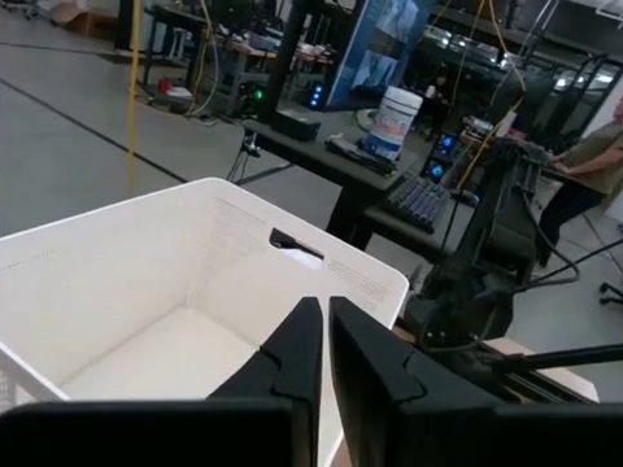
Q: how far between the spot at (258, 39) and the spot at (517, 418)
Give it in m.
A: roughly 5.225 metres
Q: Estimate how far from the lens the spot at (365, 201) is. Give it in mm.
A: Estimated at 1175 millimetres.
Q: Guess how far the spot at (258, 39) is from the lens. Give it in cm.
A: The depth is 472.8 centimetres.
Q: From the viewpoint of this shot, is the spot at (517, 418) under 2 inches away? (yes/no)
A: yes
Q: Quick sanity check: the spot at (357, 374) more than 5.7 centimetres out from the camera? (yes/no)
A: yes
